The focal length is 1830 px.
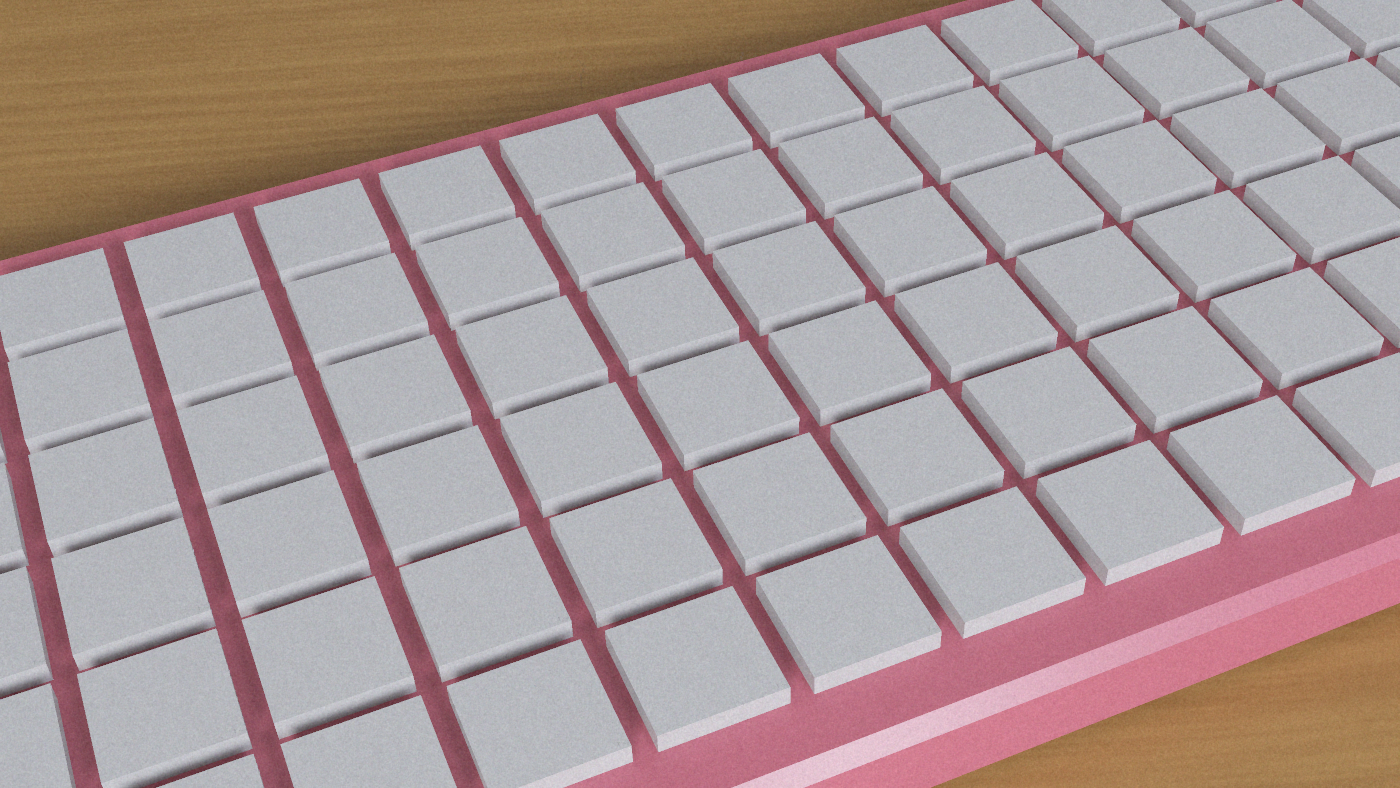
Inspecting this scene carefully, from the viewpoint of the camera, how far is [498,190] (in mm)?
270

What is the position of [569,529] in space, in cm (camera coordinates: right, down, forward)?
(-1.6, 1.6, 22.2)

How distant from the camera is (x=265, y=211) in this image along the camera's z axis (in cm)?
26.8

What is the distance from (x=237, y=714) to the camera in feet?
0.668

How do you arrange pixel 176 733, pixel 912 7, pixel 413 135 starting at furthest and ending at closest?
pixel 912 7 > pixel 413 135 > pixel 176 733

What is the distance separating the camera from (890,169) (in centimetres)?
27.0

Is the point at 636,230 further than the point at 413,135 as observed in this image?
No

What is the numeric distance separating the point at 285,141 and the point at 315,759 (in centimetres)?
14.0

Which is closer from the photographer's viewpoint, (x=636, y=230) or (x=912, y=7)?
(x=636, y=230)

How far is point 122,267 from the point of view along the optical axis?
26.5cm

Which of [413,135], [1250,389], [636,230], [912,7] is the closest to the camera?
[1250,389]

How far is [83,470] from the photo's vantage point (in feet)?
0.759

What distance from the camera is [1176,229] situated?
0.259m

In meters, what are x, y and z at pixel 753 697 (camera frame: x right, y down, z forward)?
(0.006, 0.034, 0.203)

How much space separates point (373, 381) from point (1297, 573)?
0.119 meters

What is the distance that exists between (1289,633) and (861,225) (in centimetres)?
8.2

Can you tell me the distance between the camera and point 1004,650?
21.0 cm

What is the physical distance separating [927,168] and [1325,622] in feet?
0.297

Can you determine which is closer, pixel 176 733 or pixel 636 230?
pixel 176 733

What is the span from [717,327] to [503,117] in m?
0.084

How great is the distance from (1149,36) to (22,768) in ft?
0.662

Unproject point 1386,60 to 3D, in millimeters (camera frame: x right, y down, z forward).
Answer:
(107, -52, 287)

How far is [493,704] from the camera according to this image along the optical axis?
0.667ft
